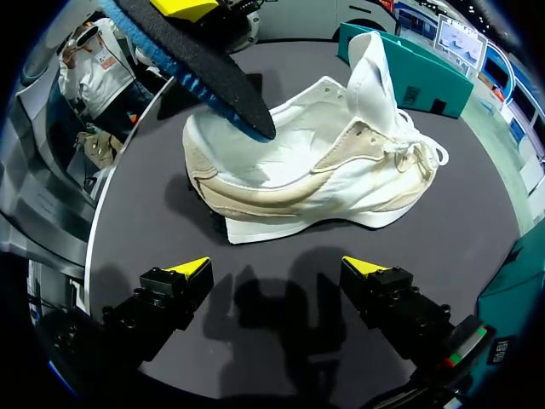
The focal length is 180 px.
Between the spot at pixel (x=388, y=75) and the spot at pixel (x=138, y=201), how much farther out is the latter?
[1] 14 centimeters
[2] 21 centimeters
1
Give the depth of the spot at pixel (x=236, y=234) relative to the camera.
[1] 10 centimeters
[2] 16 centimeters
2
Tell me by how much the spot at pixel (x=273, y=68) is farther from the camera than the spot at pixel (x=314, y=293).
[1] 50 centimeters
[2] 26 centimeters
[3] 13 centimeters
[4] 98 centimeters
2
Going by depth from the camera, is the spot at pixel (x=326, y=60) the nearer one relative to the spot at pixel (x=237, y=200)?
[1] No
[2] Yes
1
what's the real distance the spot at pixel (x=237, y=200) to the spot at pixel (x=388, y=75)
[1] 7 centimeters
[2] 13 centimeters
2
